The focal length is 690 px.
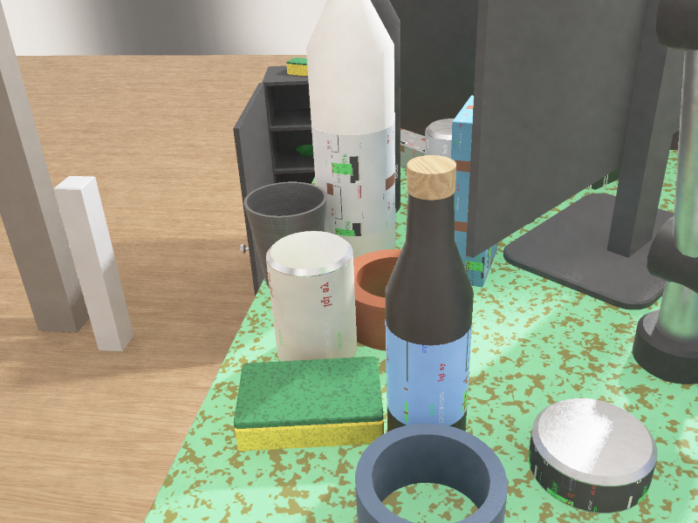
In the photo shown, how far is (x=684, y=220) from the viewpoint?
0.523 metres

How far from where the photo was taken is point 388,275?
0.706 m

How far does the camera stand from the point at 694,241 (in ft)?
1.732

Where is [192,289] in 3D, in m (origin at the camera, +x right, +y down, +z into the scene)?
(-0.540, 0.098, 2.390)

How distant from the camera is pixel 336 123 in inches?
27.27

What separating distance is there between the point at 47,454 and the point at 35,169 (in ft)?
2.547

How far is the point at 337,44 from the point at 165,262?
6.650 ft

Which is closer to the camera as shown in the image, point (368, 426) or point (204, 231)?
point (368, 426)

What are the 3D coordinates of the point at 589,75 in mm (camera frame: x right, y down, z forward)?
(209, -162, 604)

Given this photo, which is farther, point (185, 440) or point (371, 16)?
point (371, 16)

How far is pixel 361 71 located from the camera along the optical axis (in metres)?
0.665

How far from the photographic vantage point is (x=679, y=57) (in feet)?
2.177

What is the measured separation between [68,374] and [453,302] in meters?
1.825

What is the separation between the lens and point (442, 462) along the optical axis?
49.2 cm

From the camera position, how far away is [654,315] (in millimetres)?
614

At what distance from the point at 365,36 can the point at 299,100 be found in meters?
1.615

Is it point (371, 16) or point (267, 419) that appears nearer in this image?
point (267, 419)
